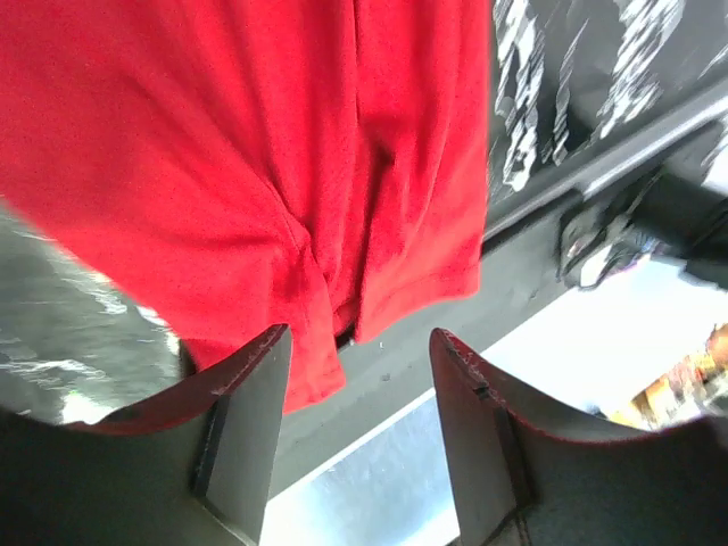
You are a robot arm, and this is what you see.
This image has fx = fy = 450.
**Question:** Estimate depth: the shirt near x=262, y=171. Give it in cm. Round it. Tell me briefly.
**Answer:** Around 21 centimetres.

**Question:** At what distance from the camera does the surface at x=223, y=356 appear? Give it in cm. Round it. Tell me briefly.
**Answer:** The camera is 26 centimetres from the surface at x=223, y=356.

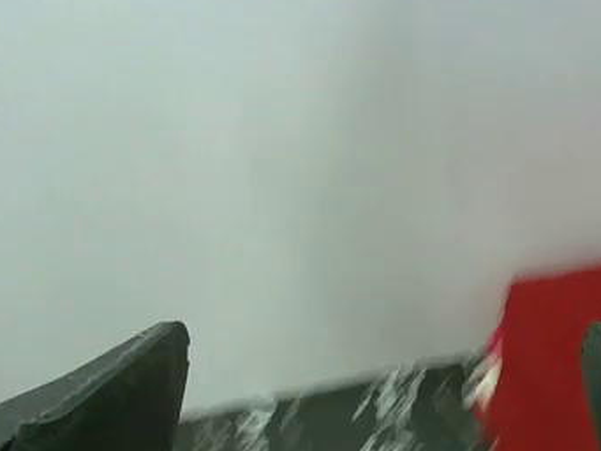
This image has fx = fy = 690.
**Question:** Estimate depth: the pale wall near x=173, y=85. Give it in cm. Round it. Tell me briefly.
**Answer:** Around 43 centimetres.

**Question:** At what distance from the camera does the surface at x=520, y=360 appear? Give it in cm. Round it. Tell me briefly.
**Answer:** The camera is 47 centimetres from the surface at x=520, y=360.

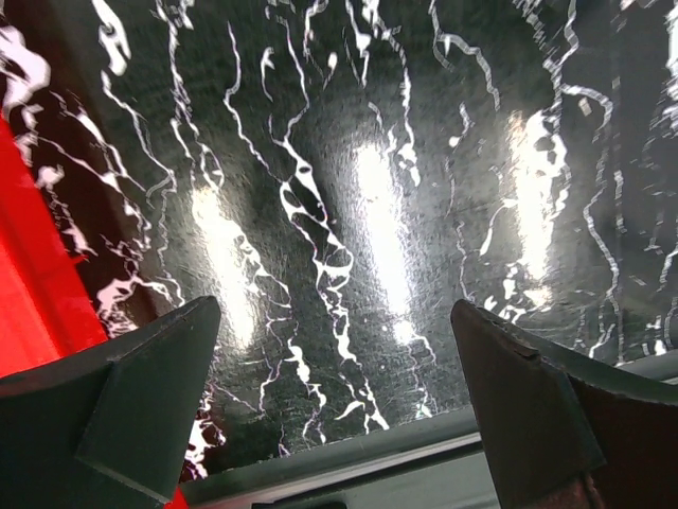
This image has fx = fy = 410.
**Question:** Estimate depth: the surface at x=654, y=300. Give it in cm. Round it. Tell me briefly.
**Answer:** Around 31 centimetres.

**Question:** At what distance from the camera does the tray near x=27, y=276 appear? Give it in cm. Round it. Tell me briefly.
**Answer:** The camera is 18 centimetres from the tray near x=27, y=276.

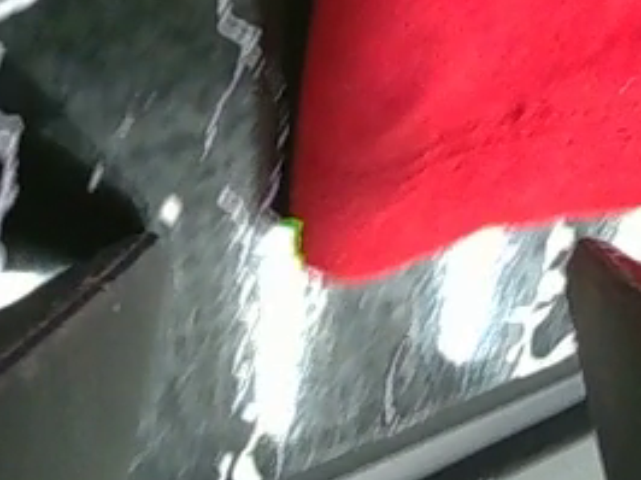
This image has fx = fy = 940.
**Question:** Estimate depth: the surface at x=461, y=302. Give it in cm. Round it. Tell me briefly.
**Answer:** Around 21 centimetres.

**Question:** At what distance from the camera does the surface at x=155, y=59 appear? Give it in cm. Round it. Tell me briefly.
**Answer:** The camera is 13 centimetres from the surface at x=155, y=59.

